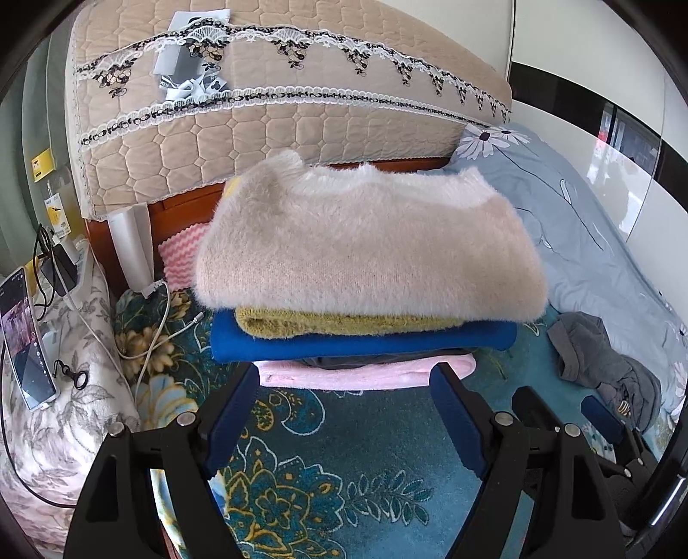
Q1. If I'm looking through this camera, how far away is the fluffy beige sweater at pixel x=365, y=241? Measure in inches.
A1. 7.4 inches

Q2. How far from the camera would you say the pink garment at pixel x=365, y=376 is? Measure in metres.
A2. 0.299 metres

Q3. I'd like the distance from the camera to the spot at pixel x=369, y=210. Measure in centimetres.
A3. 21.5 centimetres

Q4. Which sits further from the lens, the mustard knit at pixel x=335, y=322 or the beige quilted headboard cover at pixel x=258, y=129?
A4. the beige quilted headboard cover

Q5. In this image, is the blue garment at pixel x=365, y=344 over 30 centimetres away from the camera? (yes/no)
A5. no

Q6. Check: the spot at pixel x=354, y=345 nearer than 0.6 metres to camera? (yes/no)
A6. yes

